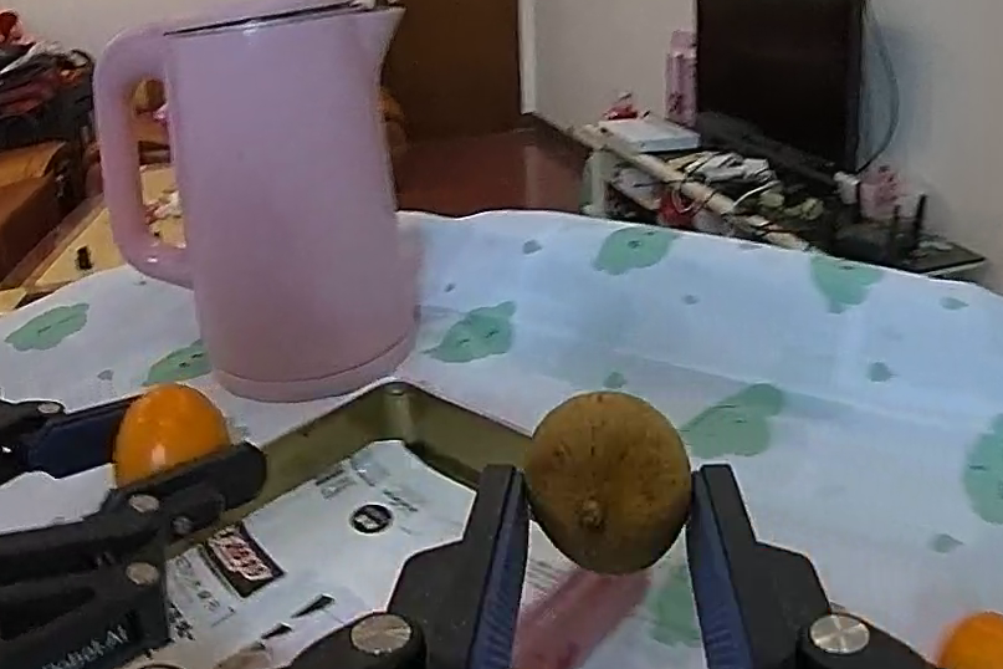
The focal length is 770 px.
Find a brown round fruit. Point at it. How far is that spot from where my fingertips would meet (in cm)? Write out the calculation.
Where the fingertips would meet: at (608, 501), depth ≈ 12.9 cm
Brown round fruit: at (608, 464), depth ≈ 11.2 cm
Ahead = object depth - fingertip depth = 11.2 - 12.9 = -1.7 cm
Right of the fingertips ≈ 0.0 cm
Down from the fingertips ≈ -1.1 cm
Total distance = √(ahead² + right² + down²) = √((-1.7)² + 0.0² + (-1.1)²) = 2.0 cm
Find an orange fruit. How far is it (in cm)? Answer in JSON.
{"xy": [173, 424], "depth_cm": 18.7}
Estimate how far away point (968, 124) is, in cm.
151.0
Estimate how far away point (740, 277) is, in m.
0.447
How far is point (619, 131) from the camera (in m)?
2.431
